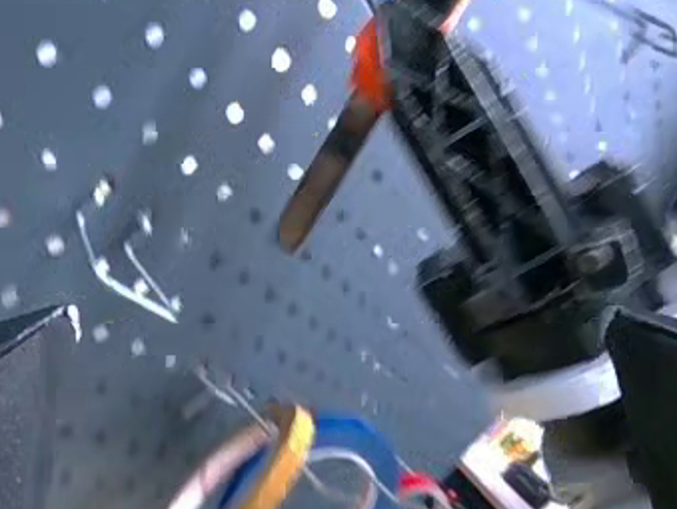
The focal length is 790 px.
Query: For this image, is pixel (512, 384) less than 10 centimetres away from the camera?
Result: nope
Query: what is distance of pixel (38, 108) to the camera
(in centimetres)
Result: 23.7
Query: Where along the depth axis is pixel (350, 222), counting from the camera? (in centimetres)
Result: 39.7
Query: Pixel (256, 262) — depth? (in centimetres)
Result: 36.0
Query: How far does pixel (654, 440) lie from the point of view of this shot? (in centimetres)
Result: 10.0
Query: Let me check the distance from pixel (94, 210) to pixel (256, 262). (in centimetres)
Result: 10.0
